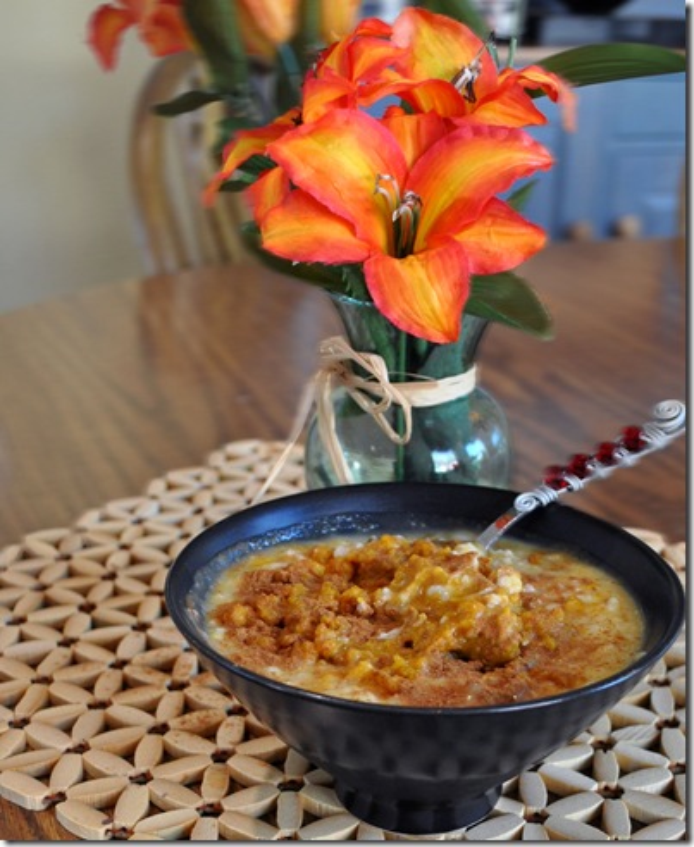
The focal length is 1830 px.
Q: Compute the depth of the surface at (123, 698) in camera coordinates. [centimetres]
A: Roughly 63.1 centimetres from the viewpoint.
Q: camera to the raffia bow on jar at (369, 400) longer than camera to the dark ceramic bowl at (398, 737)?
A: yes
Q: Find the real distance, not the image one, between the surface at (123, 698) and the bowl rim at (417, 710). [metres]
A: Somewhere around 0.158 metres.
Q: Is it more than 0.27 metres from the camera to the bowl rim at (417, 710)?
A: yes
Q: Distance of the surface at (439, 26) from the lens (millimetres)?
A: The surface at (439, 26) sits about 609 millimetres away.
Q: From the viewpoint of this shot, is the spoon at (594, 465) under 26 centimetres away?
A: no
